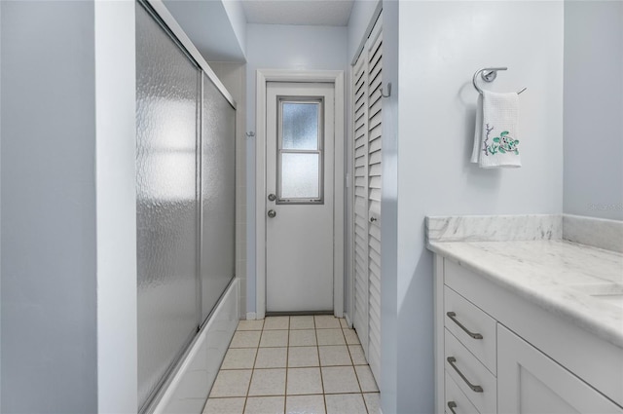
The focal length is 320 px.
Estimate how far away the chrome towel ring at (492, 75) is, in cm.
117.7
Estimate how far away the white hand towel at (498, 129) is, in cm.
113.2
